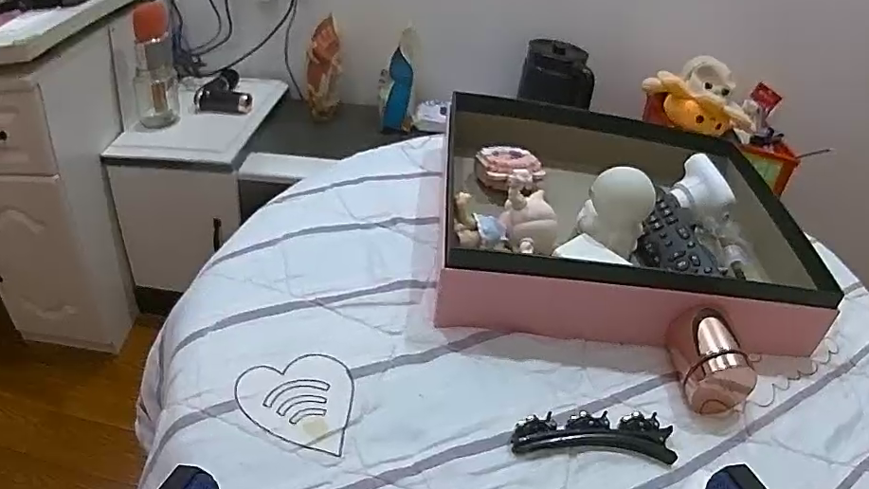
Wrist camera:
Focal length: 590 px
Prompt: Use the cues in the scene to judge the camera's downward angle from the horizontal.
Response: 36 degrees

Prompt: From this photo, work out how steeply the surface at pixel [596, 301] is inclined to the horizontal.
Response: 85 degrees

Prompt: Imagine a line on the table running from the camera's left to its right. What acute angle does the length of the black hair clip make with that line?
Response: 3 degrees

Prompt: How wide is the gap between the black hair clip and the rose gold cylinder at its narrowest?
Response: 3.1 centimetres

